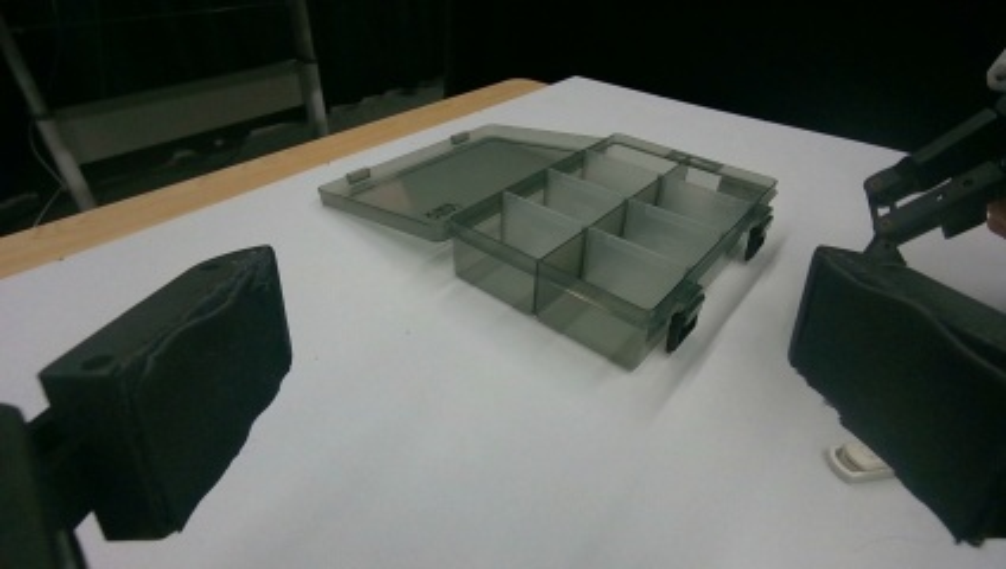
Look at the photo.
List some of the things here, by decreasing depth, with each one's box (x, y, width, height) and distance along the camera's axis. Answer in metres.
gray plastic compartment box: [320, 126, 456, 244], 0.290 m
white plastic object: [826, 441, 68, 43], 0.220 m

